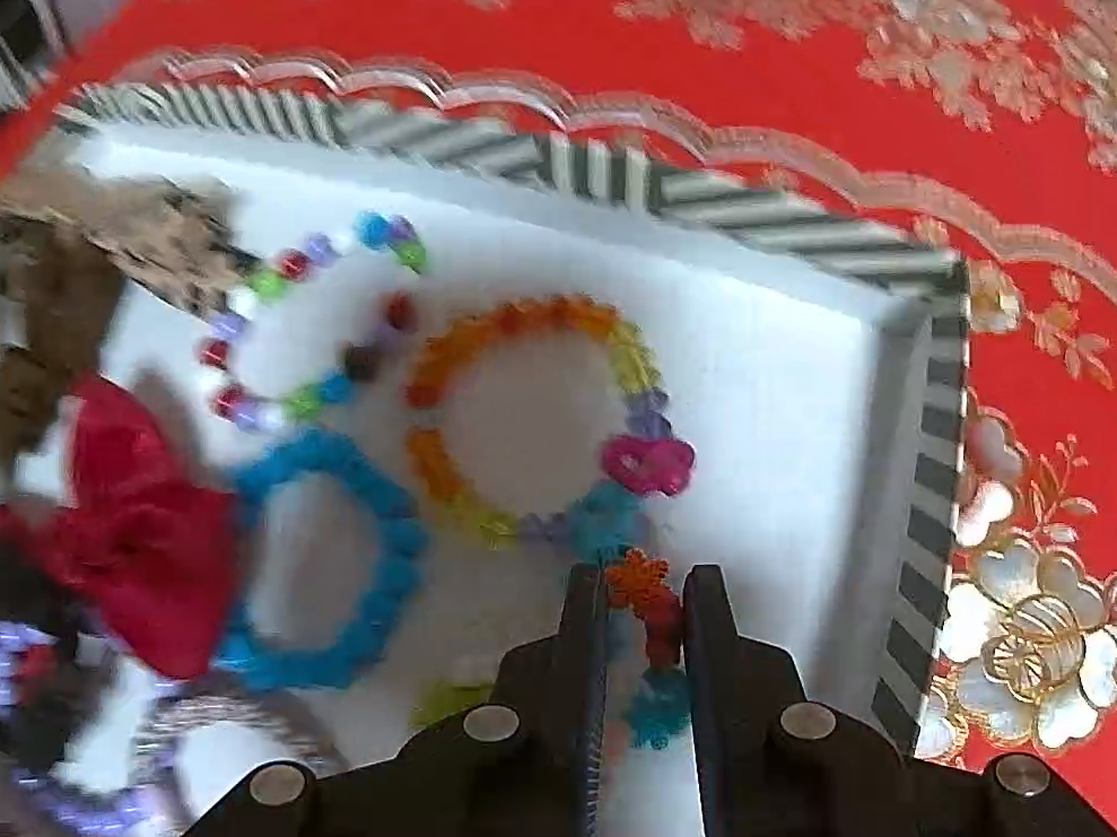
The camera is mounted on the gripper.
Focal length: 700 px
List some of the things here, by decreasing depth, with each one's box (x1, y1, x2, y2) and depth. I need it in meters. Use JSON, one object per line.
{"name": "multicolored beaded bracelet", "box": [405, 295, 695, 561], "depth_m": 0.158}
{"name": "blue beaded bracelet", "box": [213, 427, 428, 691], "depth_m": 0.142}

